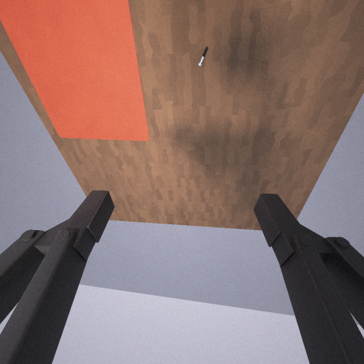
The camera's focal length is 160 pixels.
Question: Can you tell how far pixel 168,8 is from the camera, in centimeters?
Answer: Around 26.0 centimeters.

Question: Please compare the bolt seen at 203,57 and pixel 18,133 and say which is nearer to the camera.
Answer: The bolt seen at 203,57.

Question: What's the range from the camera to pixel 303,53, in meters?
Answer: Around 0.269 meters.

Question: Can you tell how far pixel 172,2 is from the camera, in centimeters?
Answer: Around 25.6 centimeters.

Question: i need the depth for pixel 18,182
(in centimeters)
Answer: Around 198.1 centimeters.

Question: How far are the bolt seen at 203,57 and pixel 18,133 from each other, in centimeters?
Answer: Around 203.6 centimeters.

